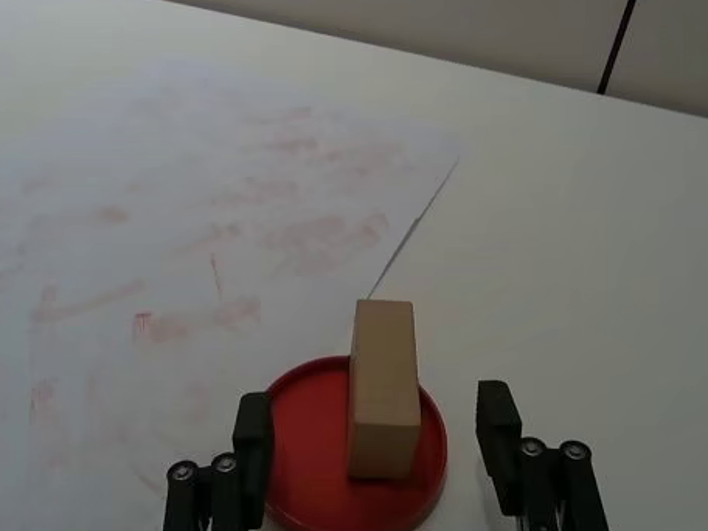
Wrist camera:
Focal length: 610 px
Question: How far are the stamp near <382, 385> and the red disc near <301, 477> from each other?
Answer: Straight line: 46 mm.

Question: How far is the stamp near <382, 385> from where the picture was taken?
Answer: 181 mm or so.

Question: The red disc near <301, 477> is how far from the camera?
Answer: Somewhere near 200 mm.

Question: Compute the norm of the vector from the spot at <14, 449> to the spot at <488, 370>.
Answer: ~171 mm

